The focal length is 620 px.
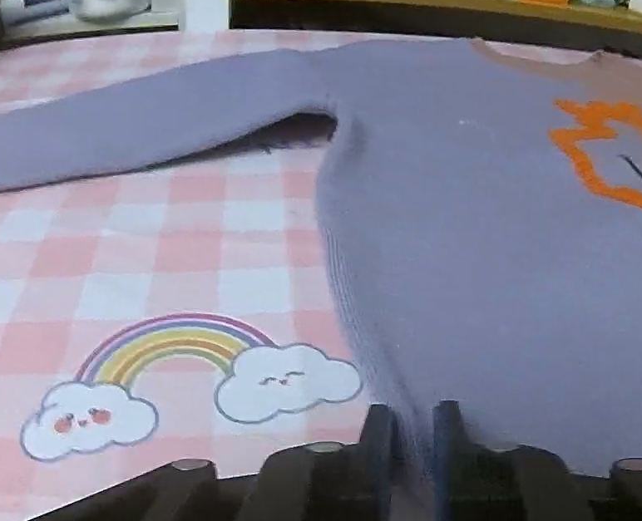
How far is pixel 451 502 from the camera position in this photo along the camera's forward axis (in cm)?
9.0

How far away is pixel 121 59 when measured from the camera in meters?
0.451

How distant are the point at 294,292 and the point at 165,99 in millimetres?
177

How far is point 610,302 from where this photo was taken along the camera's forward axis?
0.661 feet

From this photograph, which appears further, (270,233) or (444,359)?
(270,233)

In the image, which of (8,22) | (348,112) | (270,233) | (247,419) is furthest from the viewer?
(8,22)

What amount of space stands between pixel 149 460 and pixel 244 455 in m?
0.027

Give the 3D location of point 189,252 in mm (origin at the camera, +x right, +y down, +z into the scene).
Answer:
(-52, -3, 241)

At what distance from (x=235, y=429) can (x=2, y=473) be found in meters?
0.070

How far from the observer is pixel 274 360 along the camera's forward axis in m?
0.193

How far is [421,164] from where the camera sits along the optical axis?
290mm

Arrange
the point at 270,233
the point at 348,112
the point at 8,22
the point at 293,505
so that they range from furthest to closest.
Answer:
1. the point at 8,22
2. the point at 348,112
3. the point at 270,233
4. the point at 293,505

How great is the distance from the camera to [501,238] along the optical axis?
0.238 metres

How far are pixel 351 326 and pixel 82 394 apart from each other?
0.089 m

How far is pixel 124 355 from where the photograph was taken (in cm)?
19.2

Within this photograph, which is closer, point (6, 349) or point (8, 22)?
point (6, 349)

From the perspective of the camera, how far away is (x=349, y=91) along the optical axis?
353 millimetres

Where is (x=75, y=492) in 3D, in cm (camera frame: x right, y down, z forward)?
(-6.8, 6.1, 14.9)

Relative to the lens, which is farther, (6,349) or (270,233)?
(270,233)

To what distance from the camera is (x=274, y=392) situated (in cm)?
18.2

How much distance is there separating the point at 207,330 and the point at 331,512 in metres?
0.120

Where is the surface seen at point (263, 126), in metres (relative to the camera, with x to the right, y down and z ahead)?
(-0.032, -0.072, 0.331)

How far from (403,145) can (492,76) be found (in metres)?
0.149
